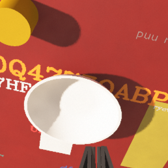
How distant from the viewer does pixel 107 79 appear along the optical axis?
0.993 ft

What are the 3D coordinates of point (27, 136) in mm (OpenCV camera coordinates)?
(-78, 72, 386)

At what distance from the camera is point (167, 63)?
0.28 meters

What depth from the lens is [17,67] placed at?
309 millimetres

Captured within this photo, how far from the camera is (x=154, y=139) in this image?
14.11 inches

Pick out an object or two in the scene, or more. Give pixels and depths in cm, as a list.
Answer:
- cylinder (13, 19): 23.8 cm
- bowl (73, 109): 33.5 cm

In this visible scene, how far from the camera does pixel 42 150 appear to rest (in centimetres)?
40.4

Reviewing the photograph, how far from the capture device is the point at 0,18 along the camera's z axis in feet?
0.78

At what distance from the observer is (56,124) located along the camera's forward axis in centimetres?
34.1

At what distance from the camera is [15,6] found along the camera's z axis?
0.24 metres
